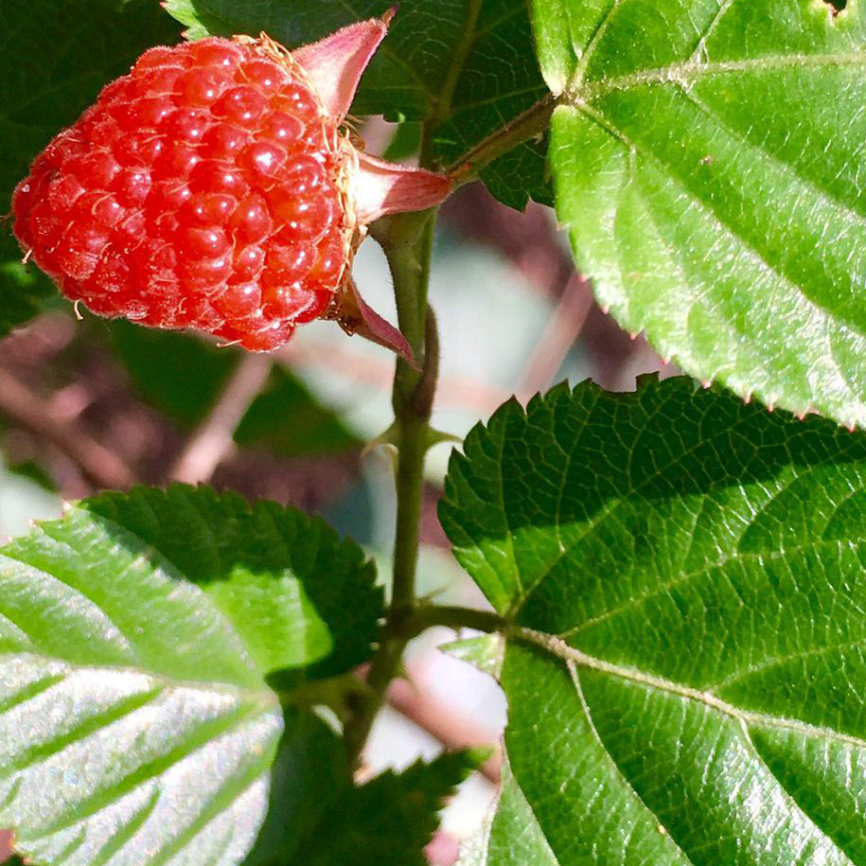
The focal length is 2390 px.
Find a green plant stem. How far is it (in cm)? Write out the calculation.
Position in the image: (412, 456)
Opposite edges: (353, 767), (423, 212)
Apparent size = sqrt((423 - 353)^2 + (767 - 212)^2) = 559 px
True size ≈ 3.0 cm
Distance from the camera = focal length * true size / apparent size = 2390 * 3.0 / 559 = 12.8 cm
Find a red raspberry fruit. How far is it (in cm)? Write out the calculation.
Position in the image: (216, 188)
Opposite edges: (22, 239), (444, 181)
Apparent size = sqrt((444 - 22)^2 + (239 - 181)^2) = 426 px
True size ≈ 2.1 cm
Distance from the camera = focal length * true size / apparent size = 2390 * 2.1 / 426 = 11.8 cm
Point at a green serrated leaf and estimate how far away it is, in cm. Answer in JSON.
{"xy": [843, 745], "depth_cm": 12.4}
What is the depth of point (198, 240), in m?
0.113
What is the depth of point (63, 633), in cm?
12.9
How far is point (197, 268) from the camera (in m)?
0.114
